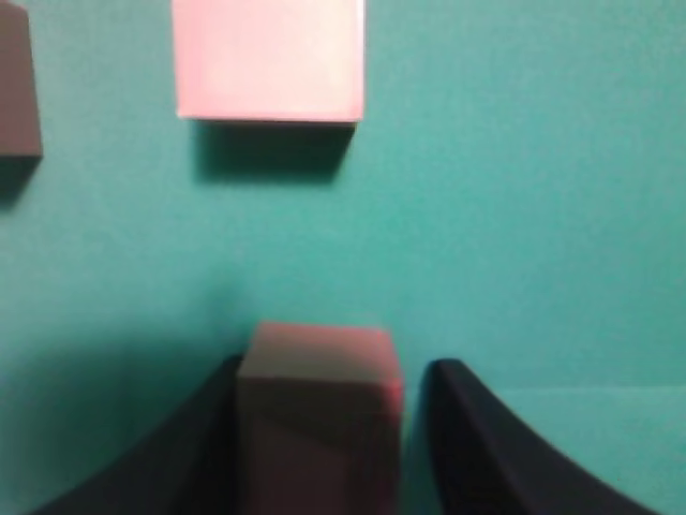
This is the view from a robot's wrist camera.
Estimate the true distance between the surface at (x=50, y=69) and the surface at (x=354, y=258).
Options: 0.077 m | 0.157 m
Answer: 0.077 m
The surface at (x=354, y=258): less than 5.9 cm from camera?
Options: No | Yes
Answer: No
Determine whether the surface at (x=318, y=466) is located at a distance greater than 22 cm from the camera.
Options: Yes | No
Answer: No
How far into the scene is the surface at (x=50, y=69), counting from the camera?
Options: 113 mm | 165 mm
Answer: 113 mm
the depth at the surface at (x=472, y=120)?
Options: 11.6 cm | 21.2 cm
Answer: 11.6 cm
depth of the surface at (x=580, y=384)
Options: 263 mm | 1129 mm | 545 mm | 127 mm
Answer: 127 mm
